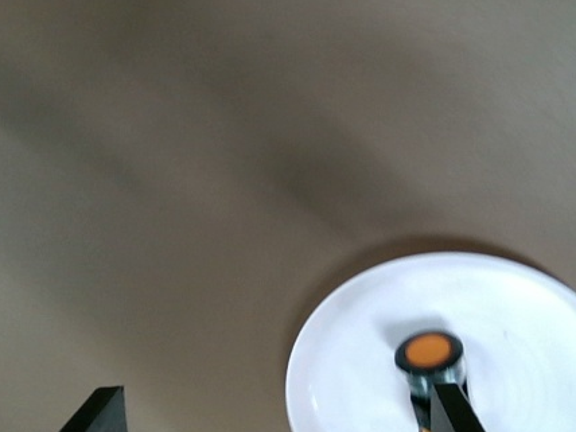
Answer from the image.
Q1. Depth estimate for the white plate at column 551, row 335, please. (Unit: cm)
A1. 25.8 cm.

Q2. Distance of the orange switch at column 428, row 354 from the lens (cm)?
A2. 26.0 cm.

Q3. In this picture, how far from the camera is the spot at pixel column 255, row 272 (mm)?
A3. 303 mm.

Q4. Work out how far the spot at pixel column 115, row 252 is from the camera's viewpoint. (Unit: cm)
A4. 32.6 cm.

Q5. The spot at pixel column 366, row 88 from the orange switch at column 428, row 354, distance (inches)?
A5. 5.4 in.

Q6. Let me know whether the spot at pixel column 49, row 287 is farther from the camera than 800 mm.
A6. No.

